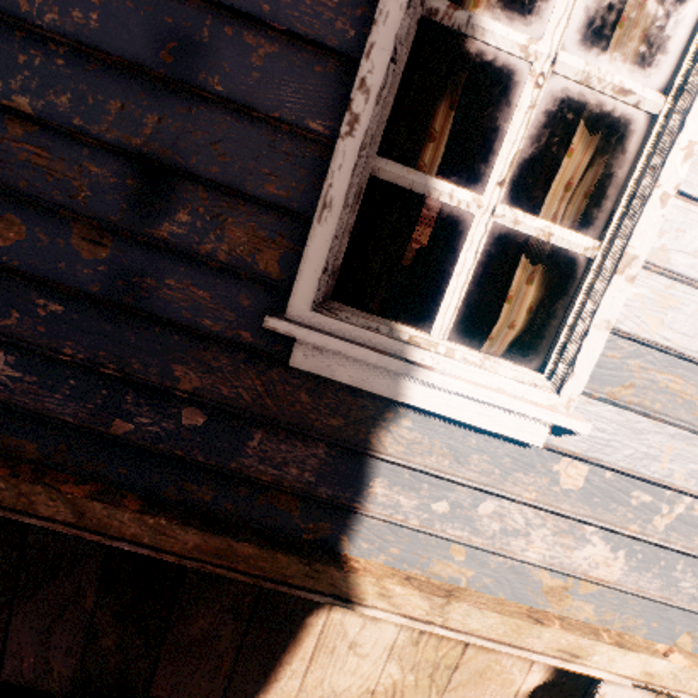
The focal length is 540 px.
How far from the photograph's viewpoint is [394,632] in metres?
2.06

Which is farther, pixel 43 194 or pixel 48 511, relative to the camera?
pixel 48 511

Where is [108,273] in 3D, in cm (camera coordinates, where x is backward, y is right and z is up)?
(-168, -70, 21)

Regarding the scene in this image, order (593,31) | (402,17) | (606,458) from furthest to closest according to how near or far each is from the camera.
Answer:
(593,31) > (606,458) > (402,17)

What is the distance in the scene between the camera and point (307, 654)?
82.6 inches

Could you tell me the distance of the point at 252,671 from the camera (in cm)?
213

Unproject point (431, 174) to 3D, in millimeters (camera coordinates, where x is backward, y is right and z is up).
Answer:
(-1724, 264, 536)

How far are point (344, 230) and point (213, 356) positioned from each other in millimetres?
559

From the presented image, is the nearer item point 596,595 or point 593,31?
point 596,595

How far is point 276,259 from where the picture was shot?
1.65m

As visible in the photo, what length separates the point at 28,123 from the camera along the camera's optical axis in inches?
63.4

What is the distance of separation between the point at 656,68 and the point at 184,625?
99.0 inches

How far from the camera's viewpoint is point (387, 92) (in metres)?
1.56

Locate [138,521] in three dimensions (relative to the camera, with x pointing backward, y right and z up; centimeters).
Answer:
(-175, -66, -55)

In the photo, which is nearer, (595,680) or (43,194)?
(43,194)

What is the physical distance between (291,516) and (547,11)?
6756 mm

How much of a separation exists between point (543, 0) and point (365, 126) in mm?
6025

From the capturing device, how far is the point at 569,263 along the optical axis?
1.79 metres

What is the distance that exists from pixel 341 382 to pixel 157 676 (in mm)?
1472

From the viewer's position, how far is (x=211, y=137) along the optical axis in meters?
1.59

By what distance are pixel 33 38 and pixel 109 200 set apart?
0.43 meters

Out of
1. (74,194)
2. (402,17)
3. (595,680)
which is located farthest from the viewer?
(595,680)

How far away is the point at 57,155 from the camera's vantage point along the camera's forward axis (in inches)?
63.8
